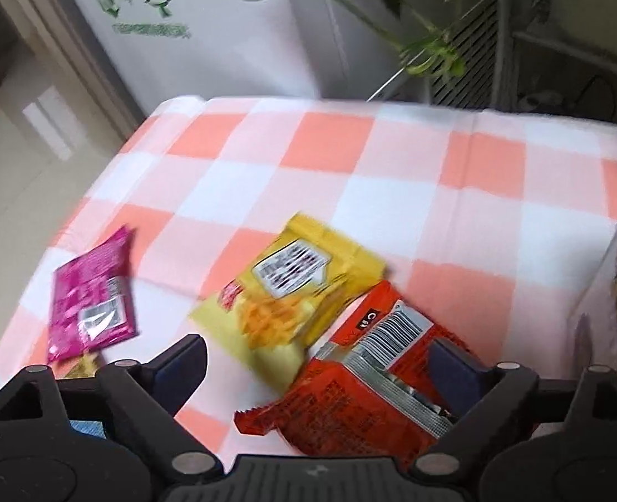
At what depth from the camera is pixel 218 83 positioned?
40.9cm

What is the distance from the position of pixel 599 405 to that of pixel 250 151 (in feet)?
0.91

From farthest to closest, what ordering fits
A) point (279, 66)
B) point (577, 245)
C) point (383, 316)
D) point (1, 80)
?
point (1, 80) → point (279, 66) → point (577, 245) → point (383, 316)

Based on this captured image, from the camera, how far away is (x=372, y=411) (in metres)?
0.14

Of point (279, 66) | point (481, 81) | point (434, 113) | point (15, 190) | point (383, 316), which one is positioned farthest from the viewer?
point (15, 190)

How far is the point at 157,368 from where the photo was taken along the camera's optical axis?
0.10 m

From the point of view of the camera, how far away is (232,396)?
0.629 ft

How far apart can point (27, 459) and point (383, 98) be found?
0.39 m

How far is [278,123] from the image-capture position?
31.1 cm

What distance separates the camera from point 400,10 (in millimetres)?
331

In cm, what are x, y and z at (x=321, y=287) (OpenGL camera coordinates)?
(0.6, -1.8, -20.1)

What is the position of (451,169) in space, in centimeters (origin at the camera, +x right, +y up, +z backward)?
(8.9, 5.1, -24.5)

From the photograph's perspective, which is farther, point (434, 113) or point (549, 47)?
point (549, 47)

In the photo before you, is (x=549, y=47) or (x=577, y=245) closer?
(x=577, y=245)

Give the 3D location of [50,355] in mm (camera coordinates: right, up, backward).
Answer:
(-168, -68, -226)

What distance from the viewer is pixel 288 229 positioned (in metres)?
0.23

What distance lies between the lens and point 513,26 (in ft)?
1.27

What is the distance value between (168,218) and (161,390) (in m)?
0.20

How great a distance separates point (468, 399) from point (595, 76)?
2.131 feet

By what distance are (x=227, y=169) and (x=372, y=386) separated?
0.673ft

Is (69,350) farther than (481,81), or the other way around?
(481,81)

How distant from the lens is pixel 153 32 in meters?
0.41

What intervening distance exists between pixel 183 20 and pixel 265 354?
332mm
